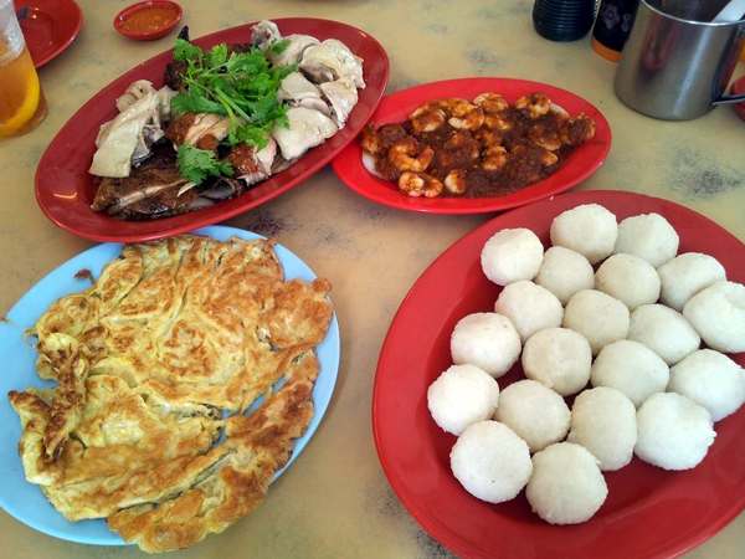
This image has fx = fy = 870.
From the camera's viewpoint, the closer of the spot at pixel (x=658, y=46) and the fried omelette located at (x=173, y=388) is the fried omelette located at (x=173, y=388).
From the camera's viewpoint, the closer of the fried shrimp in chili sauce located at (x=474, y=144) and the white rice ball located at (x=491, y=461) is the white rice ball.
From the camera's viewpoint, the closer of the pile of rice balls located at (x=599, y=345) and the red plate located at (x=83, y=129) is the pile of rice balls.
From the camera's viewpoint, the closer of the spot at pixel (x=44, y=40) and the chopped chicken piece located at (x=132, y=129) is the chopped chicken piece located at (x=132, y=129).
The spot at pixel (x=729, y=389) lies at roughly 47 centimetres from the camera.
